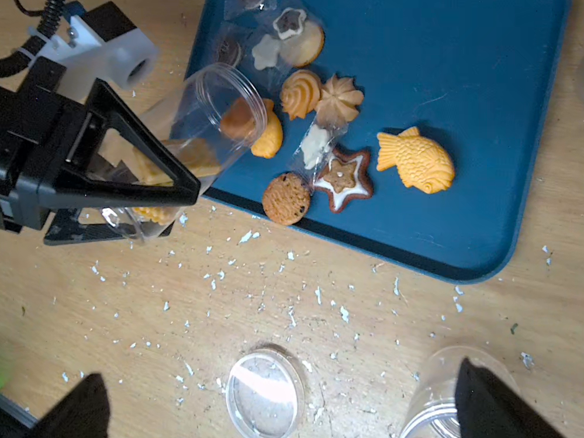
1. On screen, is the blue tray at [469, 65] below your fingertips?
no
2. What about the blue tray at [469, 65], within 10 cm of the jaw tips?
no
